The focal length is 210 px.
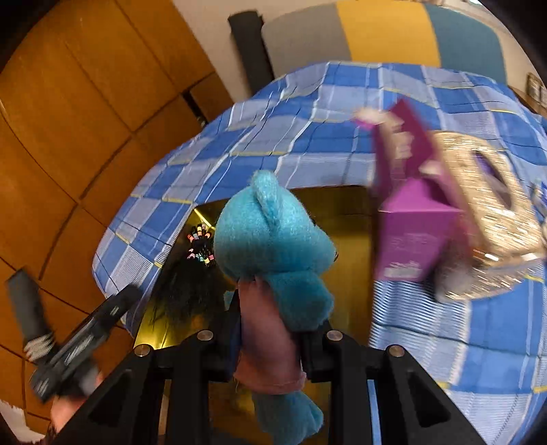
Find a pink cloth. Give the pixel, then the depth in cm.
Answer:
[266, 337], 8.6 cm

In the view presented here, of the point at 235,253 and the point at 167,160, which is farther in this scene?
the point at 167,160

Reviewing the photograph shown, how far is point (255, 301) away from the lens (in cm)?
9.3

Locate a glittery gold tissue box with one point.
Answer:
[485,205]

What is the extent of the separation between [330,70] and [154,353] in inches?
28.95

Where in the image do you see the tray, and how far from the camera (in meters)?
(349, 212), 0.256 meters

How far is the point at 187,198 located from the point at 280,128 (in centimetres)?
28.6

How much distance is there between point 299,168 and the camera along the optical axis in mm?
359

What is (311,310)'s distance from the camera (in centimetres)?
8.2

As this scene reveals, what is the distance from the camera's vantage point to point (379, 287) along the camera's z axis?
203mm

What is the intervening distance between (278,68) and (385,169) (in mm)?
960

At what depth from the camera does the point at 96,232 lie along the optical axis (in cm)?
64.9

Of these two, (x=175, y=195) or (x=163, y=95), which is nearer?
(x=175, y=195)

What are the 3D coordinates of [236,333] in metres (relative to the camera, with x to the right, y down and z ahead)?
(-0.014, 0.041, 0.085)

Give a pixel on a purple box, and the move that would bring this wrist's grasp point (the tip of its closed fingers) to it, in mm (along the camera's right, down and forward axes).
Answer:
[410, 219], offset (95, -50, -10)

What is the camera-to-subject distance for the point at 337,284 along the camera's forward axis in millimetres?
222

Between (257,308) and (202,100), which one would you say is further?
(202,100)

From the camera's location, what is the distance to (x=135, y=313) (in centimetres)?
32.6

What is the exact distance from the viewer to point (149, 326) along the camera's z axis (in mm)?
239

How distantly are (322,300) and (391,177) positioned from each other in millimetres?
98

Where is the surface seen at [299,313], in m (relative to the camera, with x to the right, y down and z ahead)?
(0.013, 0.031, 0.083)
